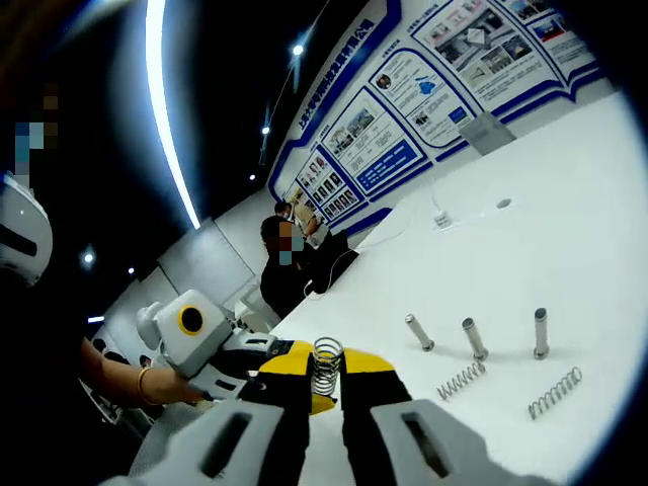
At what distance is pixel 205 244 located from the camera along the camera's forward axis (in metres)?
4.21

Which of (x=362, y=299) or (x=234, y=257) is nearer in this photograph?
(x=362, y=299)

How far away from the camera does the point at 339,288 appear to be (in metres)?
0.66

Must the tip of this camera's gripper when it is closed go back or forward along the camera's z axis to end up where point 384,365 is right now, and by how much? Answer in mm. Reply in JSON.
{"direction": "back", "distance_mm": 42}

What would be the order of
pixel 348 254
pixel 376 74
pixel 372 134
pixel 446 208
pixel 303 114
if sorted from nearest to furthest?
1. pixel 446 208
2. pixel 348 254
3. pixel 376 74
4. pixel 372 134
5. pixel 303 114

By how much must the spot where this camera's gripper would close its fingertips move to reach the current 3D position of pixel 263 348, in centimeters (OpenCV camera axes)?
(-6.1, 2.6, 4.4)

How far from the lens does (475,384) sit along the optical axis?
135 mm

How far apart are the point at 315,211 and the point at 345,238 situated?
344.7 centimetres

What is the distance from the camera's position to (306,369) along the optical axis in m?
0.08

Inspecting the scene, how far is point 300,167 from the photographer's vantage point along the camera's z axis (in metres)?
3.58

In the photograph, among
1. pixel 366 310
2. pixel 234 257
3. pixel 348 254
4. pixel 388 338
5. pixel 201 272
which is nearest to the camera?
pixel 388 338

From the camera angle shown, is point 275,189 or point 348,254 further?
point 275,189

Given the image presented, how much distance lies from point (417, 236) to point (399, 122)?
1961 mm

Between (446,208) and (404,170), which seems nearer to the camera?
(446,208)

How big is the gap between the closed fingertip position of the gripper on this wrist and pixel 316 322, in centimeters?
44.2

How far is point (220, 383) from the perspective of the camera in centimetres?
13.4

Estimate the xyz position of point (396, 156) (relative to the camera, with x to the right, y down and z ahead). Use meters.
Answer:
(0.808, -1.108, 2.249)

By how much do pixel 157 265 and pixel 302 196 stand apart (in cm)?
358.4

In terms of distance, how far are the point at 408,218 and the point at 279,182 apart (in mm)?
4051

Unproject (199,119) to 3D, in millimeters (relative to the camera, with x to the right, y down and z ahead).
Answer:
(-1722, -1755, 2082)

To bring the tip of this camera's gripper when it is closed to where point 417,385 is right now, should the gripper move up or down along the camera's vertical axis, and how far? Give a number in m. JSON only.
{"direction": "down", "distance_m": 0.089}

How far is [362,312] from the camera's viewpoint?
16.86 inches

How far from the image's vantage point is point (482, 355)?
0.497 feet

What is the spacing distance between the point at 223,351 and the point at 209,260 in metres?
4.73

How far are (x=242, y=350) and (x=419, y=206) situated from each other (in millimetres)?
846

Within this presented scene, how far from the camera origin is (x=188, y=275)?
389.1 centimetres

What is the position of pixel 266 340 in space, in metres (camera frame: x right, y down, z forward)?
(-0.057, 0.084, 0.180)
